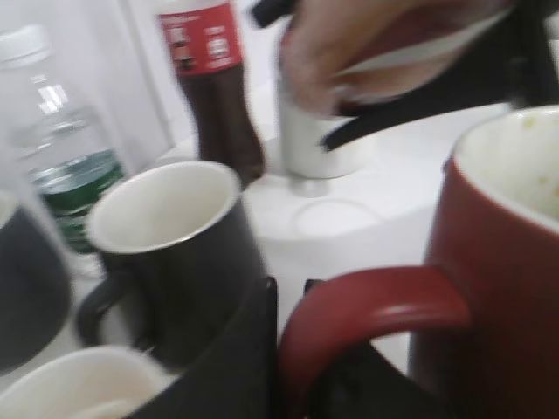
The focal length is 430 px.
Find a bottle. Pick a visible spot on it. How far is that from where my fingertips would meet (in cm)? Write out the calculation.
Where the fingertips would meet: pixel (289, 321), depth ≈ 12.0 cm
Bottle: pixel (198, 26), depth ≈ 29.9 cm
Forward = object depth − fingertip depth = 29.9 − 12.0 = 17.9 cm
Right of the fingertips ≈ -5.9 cm
Down from the fingertips ≈ -15.2 cm
Distance = √(forward² + right² + down²) = √(17.9² + (-5.9)² + (-15.2)²) = 24.2 cm
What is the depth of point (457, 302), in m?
0.073
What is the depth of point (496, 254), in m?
0.066
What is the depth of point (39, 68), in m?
0.258
